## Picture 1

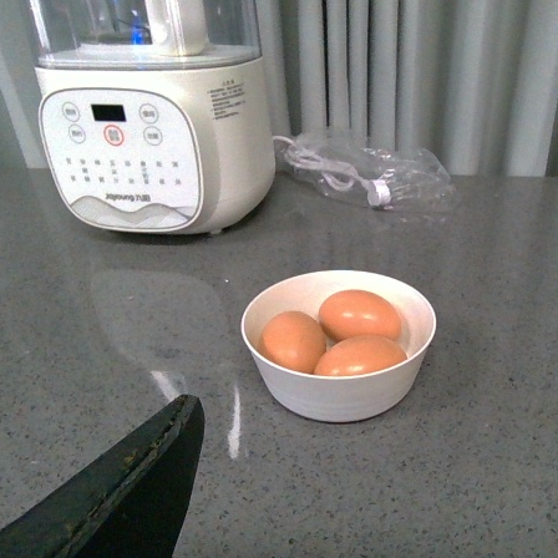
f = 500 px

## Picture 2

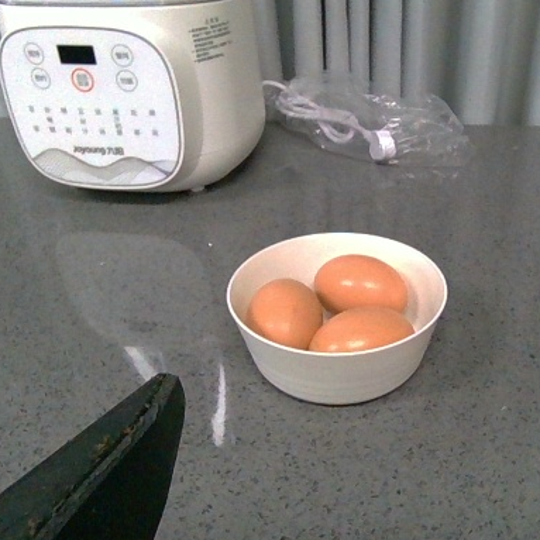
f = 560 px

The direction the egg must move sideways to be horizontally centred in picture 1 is left.
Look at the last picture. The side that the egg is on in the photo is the right.
